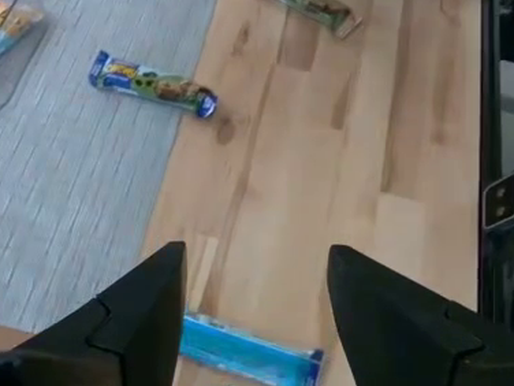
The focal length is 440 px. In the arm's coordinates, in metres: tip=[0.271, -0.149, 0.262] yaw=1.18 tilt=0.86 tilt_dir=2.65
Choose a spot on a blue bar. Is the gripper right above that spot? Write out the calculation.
Blue bar: pixel (253, 359)
Going straight down, the gripper lands at: (200, 381)
Offset right in the image ≈ 0.039 m
Offset up in the image ≈ 0.015 m
Image right, in the arm's axes = (cos(yaw), sin(yaw)) = (cos(1.18), sin(1.18)) = (0.381, 0.925)
Image up, in the arm's axes = (-sin(yaw), cos(yaw)) = (-0.925, 0.381)
Move = offset right × image right + offset up × image up = 0.039 × (0.381, 0.925) + 0.015 × (-0.925, 0.381) = (0.001, 0.042) m
Goal = tip + move = (0.271, -0.149) + (0.001, 0.042) = (0.272, -0.107) m
Distance to move = √(0.001² + 0.042²) = 0.042 m
Lined up (within 0.02 m)? 0.042 ≥ 0.02, so no
